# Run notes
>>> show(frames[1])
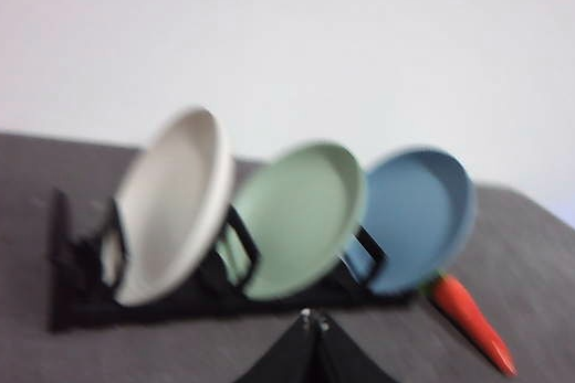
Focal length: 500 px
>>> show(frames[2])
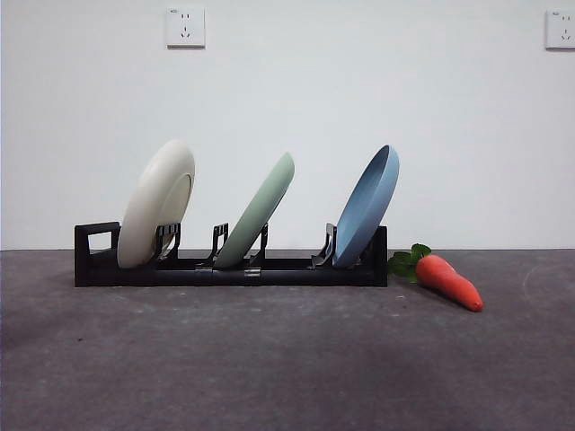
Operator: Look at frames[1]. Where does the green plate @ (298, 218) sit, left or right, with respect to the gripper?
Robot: left
